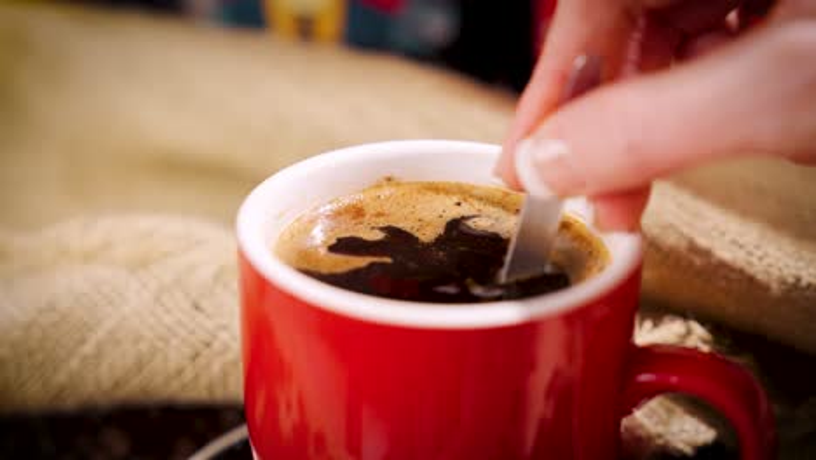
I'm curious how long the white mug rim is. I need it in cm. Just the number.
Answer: 6.9
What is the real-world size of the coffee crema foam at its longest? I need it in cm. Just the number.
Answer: 6.9
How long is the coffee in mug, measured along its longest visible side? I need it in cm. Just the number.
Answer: 7.0
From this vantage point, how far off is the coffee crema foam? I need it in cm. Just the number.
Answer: 29.4
